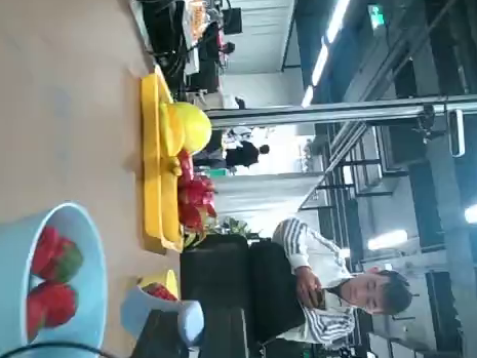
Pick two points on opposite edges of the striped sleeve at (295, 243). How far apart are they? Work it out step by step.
Physical size ≈ 11.2 cm
Endpoints: (278, 244), (306, 243)
Apparent size = √((306 - 278)² + (244 - 243)²) = 28 px
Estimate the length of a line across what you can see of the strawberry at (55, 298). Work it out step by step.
Physical size ≈ 3.0 cm
Endpoints: (47, 281), (66, 321)
Apparent size = √((66 - 47)² + (321 - 281)²) = 44 px
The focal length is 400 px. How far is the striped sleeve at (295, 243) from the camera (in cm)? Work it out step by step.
Distance from the camera = focal length × physical size / apparent size = 400 × 11.2 / 28 = 160.0 cm
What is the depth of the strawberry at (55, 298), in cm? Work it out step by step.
Distance from the camera = focal length × physical size / apparent size = 400 × 3.0 / 44 = 27.3 cm
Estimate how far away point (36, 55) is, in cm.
32.0
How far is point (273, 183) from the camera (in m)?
7.039
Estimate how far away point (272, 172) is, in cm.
674.8
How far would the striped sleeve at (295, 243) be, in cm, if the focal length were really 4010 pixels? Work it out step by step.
Distance from the camera = focal length × physical size / apparent size = 4010 × 11.2 / 28 = 1604.0 cm
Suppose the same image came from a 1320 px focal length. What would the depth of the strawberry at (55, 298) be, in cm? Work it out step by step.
Distance from the camera = focal length × physical size / apparent size = 1320 × 3.0 / 44 = 90.0 cm
